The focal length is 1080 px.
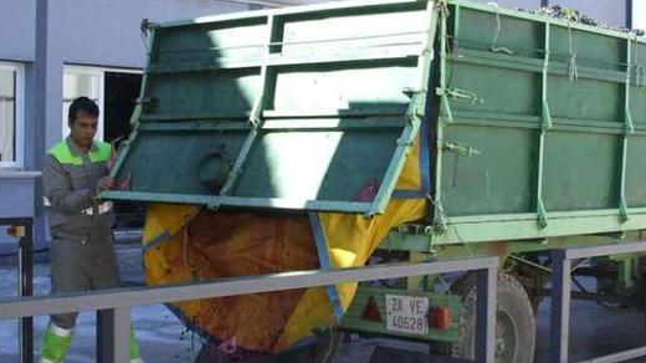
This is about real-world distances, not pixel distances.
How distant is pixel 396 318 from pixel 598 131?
88.9 inches

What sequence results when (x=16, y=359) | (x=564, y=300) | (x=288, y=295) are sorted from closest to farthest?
(x=564, y=300)
(x=288, y=295)
(x=16, y=359)

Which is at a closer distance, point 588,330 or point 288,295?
point 288,295

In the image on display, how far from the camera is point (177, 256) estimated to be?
268 inches

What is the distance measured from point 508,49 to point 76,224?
2846 millimetres

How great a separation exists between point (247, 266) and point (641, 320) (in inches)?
221

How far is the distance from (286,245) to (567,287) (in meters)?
1.76

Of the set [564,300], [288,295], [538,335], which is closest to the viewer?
[564,300]

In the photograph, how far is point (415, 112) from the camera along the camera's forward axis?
5658 mm

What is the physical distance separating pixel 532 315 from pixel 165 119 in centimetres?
273

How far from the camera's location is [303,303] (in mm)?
6157

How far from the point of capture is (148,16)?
14.0 metres

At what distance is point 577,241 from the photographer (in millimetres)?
7589

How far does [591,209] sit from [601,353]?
82.6 inches

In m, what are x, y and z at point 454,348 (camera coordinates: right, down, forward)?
(0.78, 0.99, 6.41)

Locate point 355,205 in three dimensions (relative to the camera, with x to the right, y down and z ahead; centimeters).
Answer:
(17, 12, 552)

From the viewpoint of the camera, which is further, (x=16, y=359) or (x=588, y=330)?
(x=588, y=330)

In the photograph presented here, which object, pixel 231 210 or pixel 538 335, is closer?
pixel 231 210

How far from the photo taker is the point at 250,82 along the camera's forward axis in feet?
21.9

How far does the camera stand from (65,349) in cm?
675

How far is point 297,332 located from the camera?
616cm

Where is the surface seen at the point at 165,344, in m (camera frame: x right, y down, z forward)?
(-1.27, 1.32, 8.78)

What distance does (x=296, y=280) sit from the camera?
3957 millimetres
